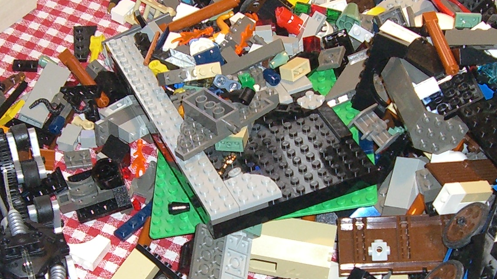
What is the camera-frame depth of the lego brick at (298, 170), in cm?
74.8
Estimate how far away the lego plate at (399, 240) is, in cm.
71.8
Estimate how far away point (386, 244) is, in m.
0.715
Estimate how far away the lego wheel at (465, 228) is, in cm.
76.0
